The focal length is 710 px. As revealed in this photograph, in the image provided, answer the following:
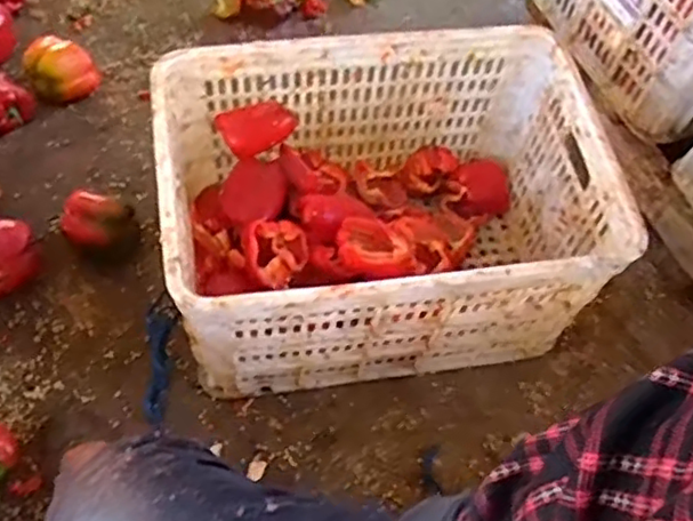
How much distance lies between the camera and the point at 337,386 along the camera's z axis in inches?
38.55

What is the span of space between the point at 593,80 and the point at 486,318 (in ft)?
1.519

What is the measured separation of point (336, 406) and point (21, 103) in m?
0.679

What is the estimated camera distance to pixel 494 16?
139.6 cm

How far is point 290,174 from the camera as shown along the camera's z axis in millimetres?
970

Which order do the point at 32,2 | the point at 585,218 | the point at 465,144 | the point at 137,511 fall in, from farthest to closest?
the point at 32,2 > the point at 465,144 > the point at 585,218 > the point at 137,511

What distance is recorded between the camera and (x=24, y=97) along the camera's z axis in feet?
3.664

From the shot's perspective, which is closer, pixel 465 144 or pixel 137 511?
pixel 137 511

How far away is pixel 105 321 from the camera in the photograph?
0.986 meters

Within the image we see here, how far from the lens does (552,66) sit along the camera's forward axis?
925mm

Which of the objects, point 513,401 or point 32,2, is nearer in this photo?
point 513,401

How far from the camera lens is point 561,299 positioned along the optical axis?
859 mm

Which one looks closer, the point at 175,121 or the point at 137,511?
the point at 137,511

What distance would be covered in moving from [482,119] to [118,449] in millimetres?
766

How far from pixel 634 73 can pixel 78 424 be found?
889 mm

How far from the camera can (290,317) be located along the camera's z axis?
77.5 centimetres

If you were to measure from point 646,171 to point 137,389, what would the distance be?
790 mm

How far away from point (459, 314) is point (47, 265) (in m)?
0.592

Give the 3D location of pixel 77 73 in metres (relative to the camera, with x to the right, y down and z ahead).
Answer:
(-0.424, -0.294, 1.128)

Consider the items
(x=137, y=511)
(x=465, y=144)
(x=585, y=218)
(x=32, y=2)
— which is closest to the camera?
(x=137, y=511)

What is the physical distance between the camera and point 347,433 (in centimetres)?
94.3

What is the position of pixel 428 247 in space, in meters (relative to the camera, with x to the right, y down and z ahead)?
(0.116, -0.018, 1.010)

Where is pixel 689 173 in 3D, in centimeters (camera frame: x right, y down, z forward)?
(45.7, -11.6, 96.2)
